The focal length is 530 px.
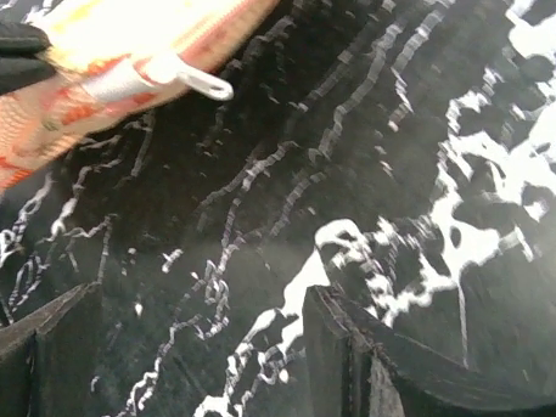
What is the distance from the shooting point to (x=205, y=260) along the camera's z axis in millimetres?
271

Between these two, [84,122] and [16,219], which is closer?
[84,122]

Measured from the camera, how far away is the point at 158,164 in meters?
0.30

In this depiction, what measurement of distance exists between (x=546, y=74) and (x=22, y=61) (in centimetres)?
18.2

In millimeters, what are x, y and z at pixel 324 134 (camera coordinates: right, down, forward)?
(21, -34, 251)

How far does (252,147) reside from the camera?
0.27 m

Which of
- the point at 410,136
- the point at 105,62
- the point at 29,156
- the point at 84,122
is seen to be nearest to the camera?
the point at 105,62

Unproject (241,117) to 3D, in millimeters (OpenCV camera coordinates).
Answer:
(-20, -48, 279)

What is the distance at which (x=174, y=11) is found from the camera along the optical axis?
0.14m

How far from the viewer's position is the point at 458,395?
0.07 metres

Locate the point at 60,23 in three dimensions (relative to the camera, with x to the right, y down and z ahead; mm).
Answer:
(-66, -56, 155)

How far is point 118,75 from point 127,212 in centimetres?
17.3

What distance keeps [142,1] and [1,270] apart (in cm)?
29.1

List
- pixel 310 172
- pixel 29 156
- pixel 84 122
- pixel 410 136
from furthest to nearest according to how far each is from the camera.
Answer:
1. pixel 310 172
2. pixel 410 136
3. pixel 29 156
4. pixel 84 122

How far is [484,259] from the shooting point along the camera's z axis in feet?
0.67

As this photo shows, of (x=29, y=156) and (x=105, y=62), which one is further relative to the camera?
(x=29, y=156)

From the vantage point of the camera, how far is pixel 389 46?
24.4cm

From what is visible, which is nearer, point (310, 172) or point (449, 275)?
point (449, 275)

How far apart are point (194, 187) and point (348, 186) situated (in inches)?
3.51

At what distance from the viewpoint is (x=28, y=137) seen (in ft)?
0.62

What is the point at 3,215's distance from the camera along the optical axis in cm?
37.6

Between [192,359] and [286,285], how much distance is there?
0.06 metres
